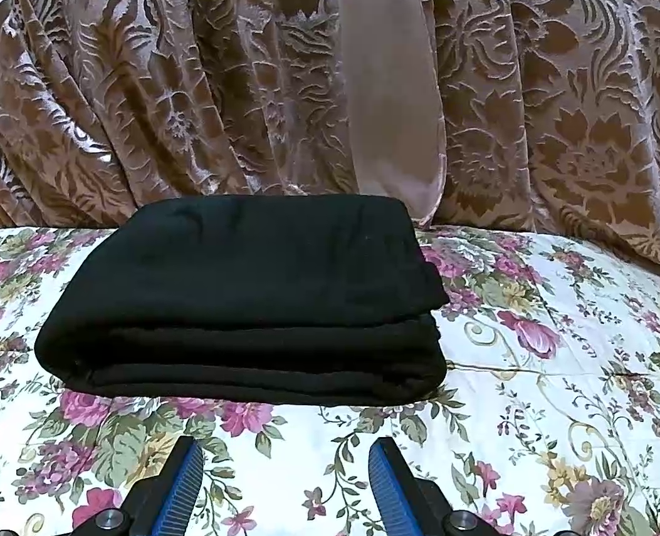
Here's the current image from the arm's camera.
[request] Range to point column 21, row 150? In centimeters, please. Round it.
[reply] approx. 45 cm
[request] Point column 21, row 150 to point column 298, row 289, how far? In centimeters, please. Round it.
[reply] approx. 54 cm
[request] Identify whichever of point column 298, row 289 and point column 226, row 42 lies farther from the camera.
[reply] point column 226, row 42
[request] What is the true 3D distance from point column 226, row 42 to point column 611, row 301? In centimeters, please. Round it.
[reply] approx. 57 cm
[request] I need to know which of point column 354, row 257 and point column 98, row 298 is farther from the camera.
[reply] point column 354, row 257
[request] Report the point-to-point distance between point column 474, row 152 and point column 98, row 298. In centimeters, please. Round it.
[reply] approx. 47 cm
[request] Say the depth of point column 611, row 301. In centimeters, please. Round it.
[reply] approx. 39 cm
